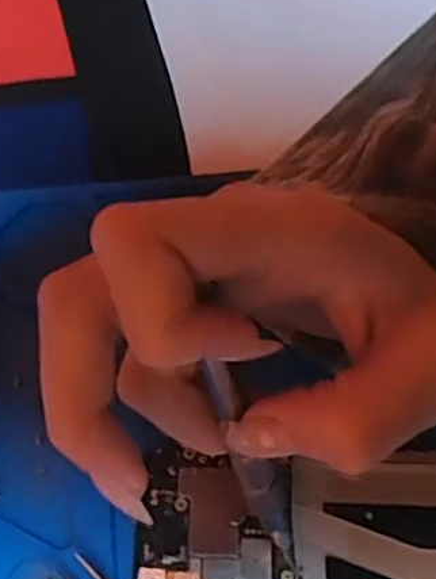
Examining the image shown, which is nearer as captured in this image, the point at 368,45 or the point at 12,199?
the point at 12,199

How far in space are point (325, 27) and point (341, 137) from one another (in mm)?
85

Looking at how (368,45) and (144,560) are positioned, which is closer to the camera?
(144,560)

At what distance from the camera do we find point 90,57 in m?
0.312

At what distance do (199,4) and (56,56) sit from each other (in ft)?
0.215

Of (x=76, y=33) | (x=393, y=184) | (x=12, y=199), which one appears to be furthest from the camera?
(x=76, y=33)

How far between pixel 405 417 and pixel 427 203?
0.233 ft

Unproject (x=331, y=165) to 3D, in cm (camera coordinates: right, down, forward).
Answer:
(3.8, -4.1, 25.9)

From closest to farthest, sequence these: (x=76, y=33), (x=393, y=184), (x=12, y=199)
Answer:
(x=393, y=184) < (x=12, y=199) < (x=76, y=33)

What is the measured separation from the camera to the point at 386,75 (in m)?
0.293

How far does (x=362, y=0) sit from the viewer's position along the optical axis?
336 mm

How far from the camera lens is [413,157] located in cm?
22.4

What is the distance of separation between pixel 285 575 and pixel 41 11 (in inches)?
9.70

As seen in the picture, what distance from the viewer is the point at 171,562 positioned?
8.64 inches

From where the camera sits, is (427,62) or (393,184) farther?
(427,62)

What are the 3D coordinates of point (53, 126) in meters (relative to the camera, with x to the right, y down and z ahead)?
(-0.064, -0.063, 0.296)

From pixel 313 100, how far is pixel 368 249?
0.559 ft

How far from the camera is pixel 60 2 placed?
0.329 meters

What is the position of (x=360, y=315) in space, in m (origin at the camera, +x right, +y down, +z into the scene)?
(0.031, 0.006, 0.171)

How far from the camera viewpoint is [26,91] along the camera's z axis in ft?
1.002

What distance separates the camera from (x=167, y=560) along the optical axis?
0.220 meters

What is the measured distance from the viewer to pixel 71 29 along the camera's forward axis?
1.054 feet
